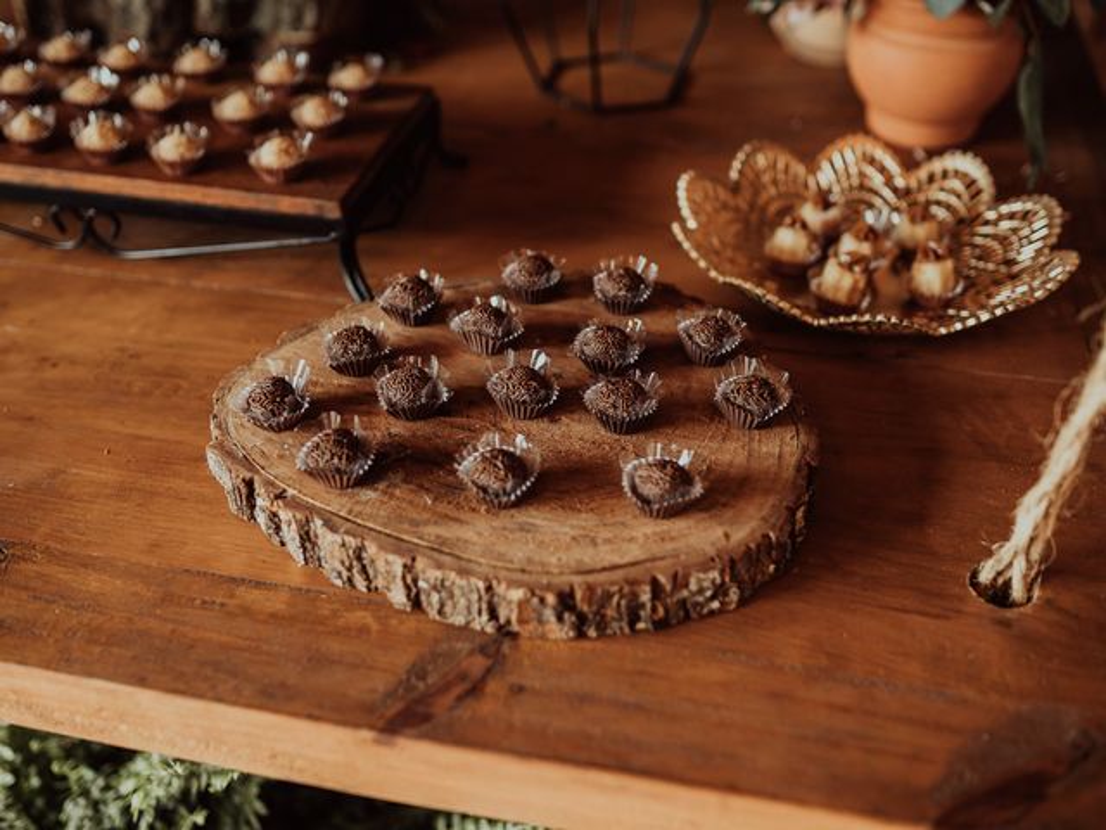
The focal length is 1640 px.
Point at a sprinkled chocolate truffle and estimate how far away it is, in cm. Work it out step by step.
Pixel: (661, 481)
Edges: (622, 483), (699, 481)
Span in the image = sqrt((699 - 622)^2 + (483 - 481)^2) = 77 px
Actual span ≈ 3.7 cm
Depth = focal length * actual span / span in the image = 1640 * 3.7 / 77 = 78.8 cm
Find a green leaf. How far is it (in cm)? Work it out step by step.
Pixel: (1032, 108)
Edges: (1030, 42), (1034, 184)
Span in the image = sqrt((1034 - 1030)^2 + (184 - 42)^2) = 142 px
Actual span ≈ 9.4 cm
Depth = focal length * actual span / span in the image = 1640 * 9.4 / 142 = 108.6 cm
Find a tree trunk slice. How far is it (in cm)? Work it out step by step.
Pixel: (565, 509)
Edges: (208, 462), (804, 514)
Span in the image = sqrt((804 - 208)^2 + (514 - 462)^2) = 598 px
Actual span ≈ 29.6 cm
Depth = focal length * actual span / span in the image = 1640 * 29.6 / 598 = 81.2 cm
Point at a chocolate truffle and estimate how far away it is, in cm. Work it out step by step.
Pixel: (498, 469)
Edges: (457, 467), (536, 469)
Span in the image = sqrt((536 - 457)^2 + (469 - 467)^2) = 79 px
Actual span ≈ 3.9 cm
Depth = focal length * actual span / span in the image = 1640 * 3.9 / 79 = 81.0 cm
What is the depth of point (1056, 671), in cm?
79.0
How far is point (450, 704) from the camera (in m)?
0.776
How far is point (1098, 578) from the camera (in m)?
0.839
